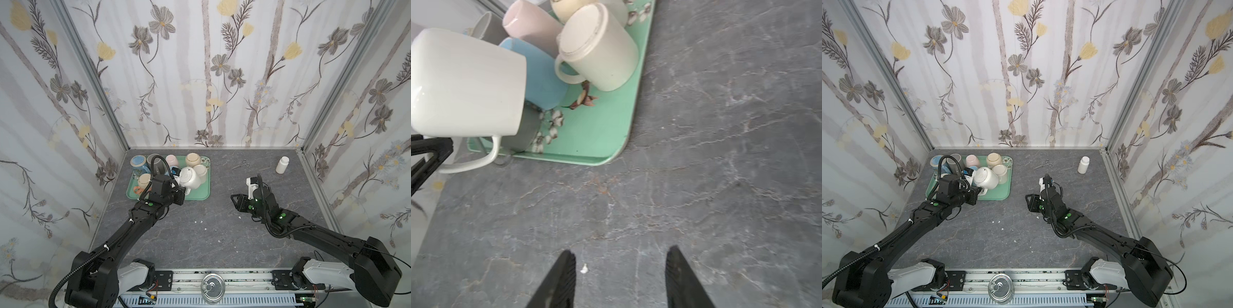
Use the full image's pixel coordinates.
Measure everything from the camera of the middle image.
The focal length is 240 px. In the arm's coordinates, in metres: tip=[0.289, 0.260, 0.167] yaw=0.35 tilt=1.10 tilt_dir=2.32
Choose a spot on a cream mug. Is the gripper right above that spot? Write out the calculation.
Cream mug: pixel (598, 47)
Where the gripper would land: (728, 264)
Offset right in the image ≈ -0.080 m
Offset up in the image ≈ 0.215 m
Image right, in the arm's axes = (cos(yaw), sin(yaw)) = (cos(0.35), sin(0.35)) = (0.939, 0.343)
Image up, in the arm's axes = (-sin(yaw), cos(yaw)) = (-0.343, 0.939)
Move = offset right × image right + offset up × image up = -0.080 × (0.939, 0.343) + 0.215 × (-0.343, 0.939) = (-0.149, 0.174) m
New position = tip + move = (0.289, 0.260) + (-0.149, 0.174) = (0.140, 0.434) m
Length of the move = √((-0.149)² + 0.174²) = 0.229 m
Lined up (within 0.02 m)? 0.229 ≥ 0.02, so no
